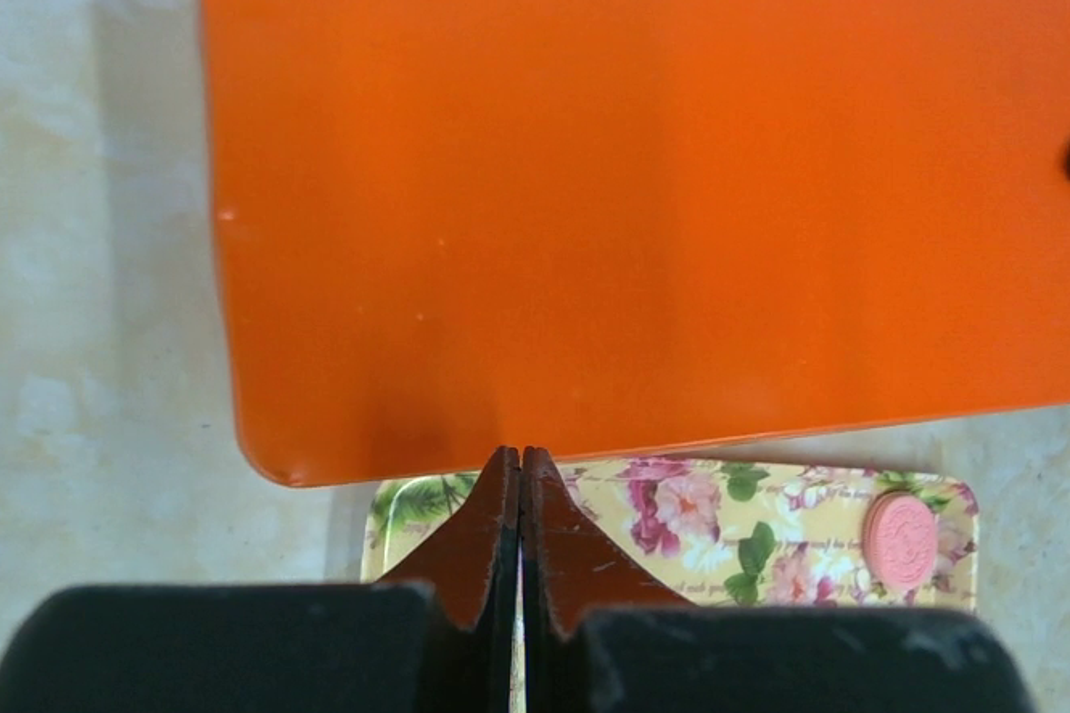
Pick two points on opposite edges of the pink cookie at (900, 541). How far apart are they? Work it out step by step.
True size ≈ 4.5 cm
Edge pixels: (900, 493), (900, 591)
Apparent size = 591 - 493 = 98 px
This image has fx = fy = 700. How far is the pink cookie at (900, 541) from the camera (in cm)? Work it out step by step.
Distance = focal length · true size / apparent size = 700 · 4.5 / 98 = 32.1 cm
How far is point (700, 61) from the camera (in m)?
0.206
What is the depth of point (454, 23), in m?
0.199
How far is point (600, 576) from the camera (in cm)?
8.0
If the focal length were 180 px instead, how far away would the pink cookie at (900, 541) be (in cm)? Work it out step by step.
Distance = focal length · true size / apparent size = 180 · 4.5 / 98 = 8.3 cm
